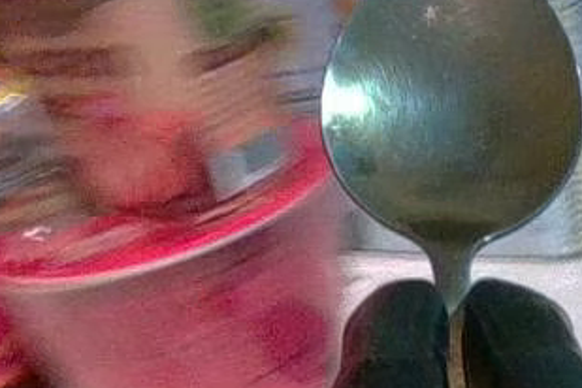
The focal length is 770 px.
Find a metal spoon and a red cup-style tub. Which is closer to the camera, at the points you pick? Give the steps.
Metal spoon: pixel (452, 91), depth ≈ 12.3 cm
Red cup-style tub: pixel (164, 321), depth ≈ 23.2 cm
Depths: 12.3 < 23.2
Answer: metal spoon
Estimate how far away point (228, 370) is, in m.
0.248
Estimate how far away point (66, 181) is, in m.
0.261
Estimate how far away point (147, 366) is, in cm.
24.1
